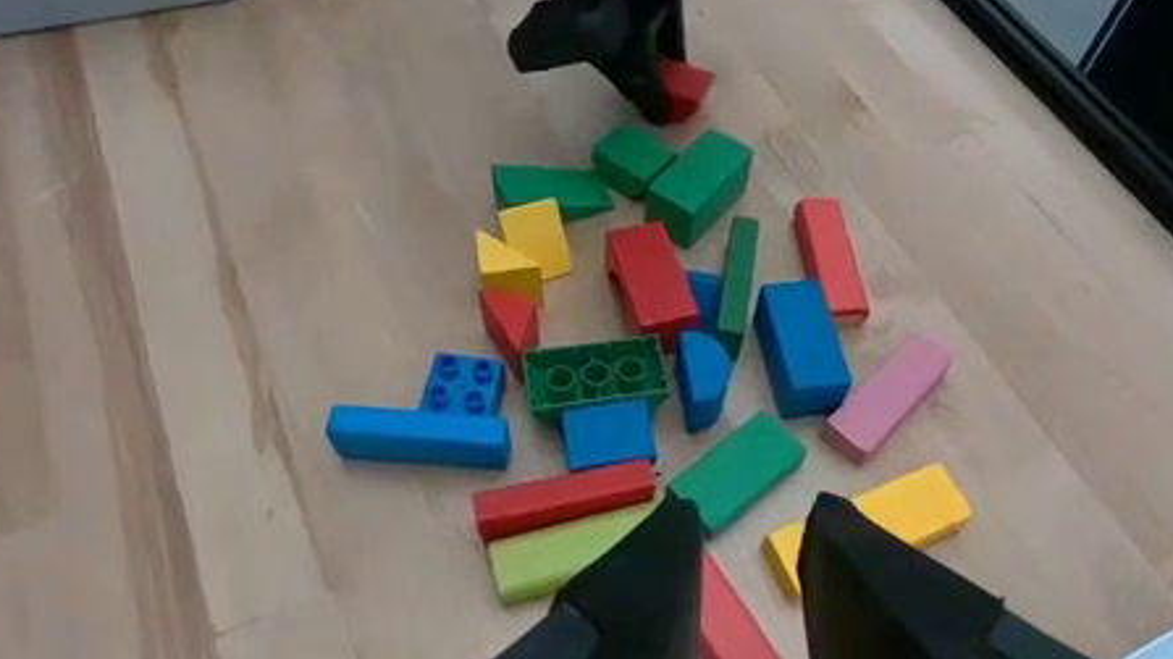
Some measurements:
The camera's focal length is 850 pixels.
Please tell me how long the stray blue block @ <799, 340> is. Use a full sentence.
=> In real life, the stray blue block @ <799, 340> is about 65 millimetres long.
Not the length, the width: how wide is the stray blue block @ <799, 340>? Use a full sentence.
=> The physical width of the stray blue block @ <799, 340> comes out to 37 millimetres.
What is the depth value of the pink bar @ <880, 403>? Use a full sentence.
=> The camera sees the pink bar @ <880, 403> at a depth of 402 millimetres.
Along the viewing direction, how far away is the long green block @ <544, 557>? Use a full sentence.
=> The camera sees the long green block @ <544, 557> at a depth of 347 millimetres.
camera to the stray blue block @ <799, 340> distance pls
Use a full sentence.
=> The distance between the lens and the stray blue block @ <799, 340> is 399 millimetres.
